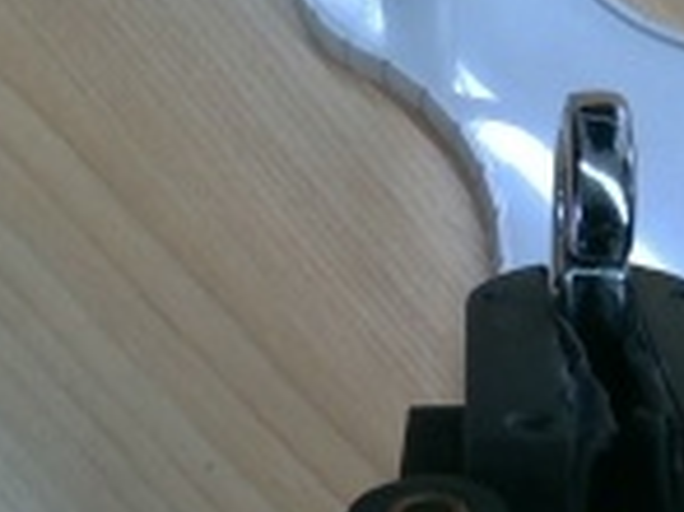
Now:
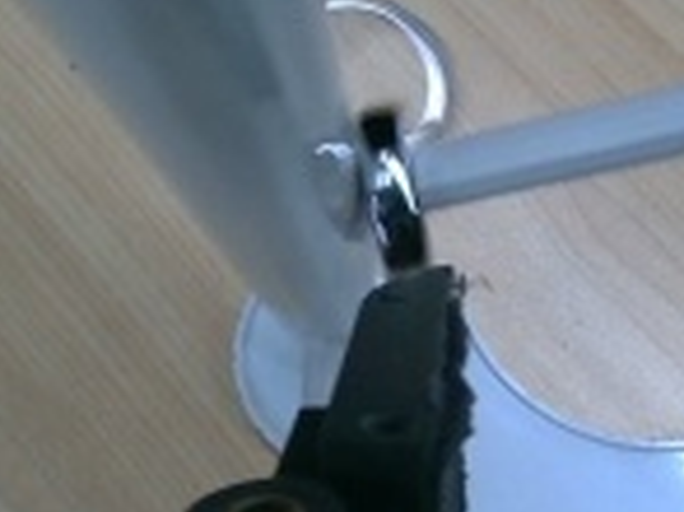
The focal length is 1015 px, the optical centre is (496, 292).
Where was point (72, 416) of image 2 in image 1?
[102, 19]
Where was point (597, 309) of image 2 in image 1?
out of view
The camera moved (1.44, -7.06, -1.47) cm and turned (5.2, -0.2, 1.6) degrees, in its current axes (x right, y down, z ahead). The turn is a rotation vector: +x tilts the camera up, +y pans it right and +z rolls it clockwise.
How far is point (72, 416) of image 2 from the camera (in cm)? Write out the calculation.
Match in image 1: (102, 19)
Lens distortion: small
Corrected for the turn = (102, 19) rotated by (-5.2, 0.2, -1.6) degrees = (108, 127)
Shift in y = 127 - 416 = -289 px
Pixels from centre = 127 - 292 = -165 px
Depth = (focal length · move down - pixels from centre · move ahead) / shift = (1015 · (-7.06) - (-165) · (-1.47)) / (-289) = (-7165.9 - 242.55) / (-289) = -7408.45 / (-289) = 25.6 cm
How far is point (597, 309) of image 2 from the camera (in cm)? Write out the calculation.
Match in image 1: out of view, so can't triangulate
Depth by eye ≈ 26.5 cm
